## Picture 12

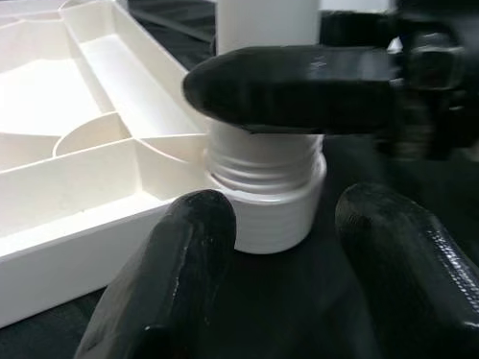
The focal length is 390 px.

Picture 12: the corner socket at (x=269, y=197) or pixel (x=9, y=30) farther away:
pixel (x=9, y=30)
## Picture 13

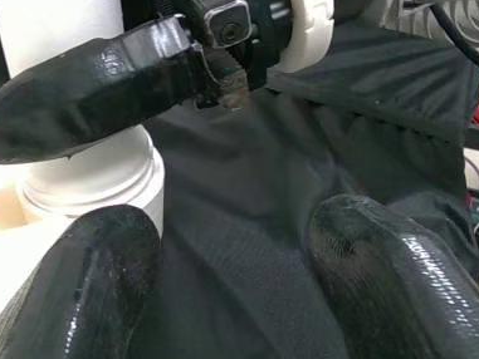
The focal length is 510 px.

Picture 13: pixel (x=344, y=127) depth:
0.288 m
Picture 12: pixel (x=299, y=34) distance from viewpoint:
0.131 m
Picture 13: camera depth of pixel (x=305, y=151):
0.266 m
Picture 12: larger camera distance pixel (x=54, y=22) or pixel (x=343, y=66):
pixel (x=54, y=22)
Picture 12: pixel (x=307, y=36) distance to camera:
0.133 m
